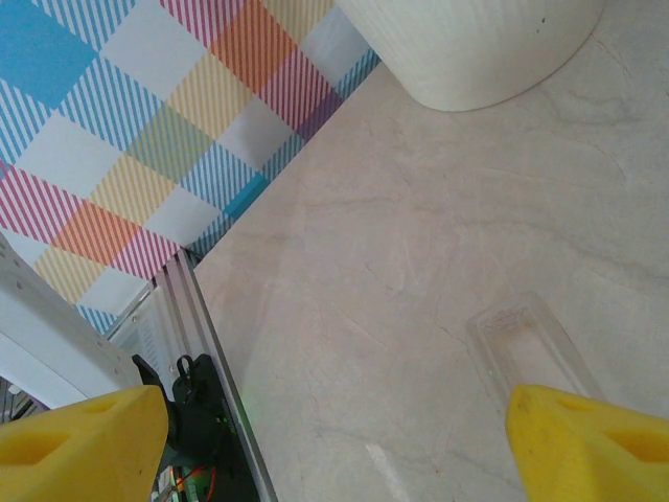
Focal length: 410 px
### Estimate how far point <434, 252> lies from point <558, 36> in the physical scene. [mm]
223 millimeters.

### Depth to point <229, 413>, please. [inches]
18.2 inches.

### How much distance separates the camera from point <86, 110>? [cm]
49.3 centimeters.

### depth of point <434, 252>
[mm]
398 millimeters.

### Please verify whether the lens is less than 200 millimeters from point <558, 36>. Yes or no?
No.

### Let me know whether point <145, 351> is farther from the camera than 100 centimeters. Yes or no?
No.

